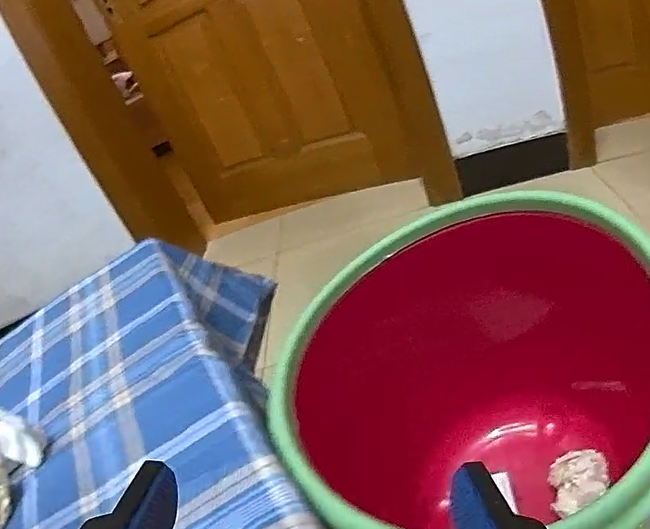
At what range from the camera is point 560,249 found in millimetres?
314

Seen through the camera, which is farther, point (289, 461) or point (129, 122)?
point (129, 122)

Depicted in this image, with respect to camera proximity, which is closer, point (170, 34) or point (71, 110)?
point (71, 110)

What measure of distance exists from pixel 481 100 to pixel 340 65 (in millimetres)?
433

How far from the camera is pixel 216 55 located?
1472mm

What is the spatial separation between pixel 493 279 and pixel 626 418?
0.532ft

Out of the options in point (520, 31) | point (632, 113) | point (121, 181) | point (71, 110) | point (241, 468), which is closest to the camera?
point (241, 468)

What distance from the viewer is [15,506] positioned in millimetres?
244

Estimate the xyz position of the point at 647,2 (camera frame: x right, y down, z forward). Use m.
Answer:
(1.099, -0.957, 1.287)

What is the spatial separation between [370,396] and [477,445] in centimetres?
14.6

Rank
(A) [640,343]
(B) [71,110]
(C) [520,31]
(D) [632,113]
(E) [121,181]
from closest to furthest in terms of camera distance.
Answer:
(A) [640,343]
(C) [520,31]
(B) [71,110]
(E) [121,181]
(D) [632,113]

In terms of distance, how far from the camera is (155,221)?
1484mm

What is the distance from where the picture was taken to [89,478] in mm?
246

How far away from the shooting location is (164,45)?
1.467m

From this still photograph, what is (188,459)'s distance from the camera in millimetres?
233

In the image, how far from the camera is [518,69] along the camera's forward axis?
120.3 centimetres

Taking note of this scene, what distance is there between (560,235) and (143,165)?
1.414m

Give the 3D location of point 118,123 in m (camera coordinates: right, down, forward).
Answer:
(-0.624, -0.447, 1.397)

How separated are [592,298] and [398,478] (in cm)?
22.4

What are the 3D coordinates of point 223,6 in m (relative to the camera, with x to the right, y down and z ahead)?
(-0.301, -0.800, 1.366)

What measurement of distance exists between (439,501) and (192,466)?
0.273 meters

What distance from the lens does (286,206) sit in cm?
175.9

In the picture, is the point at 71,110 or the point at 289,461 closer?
the point at 289,461
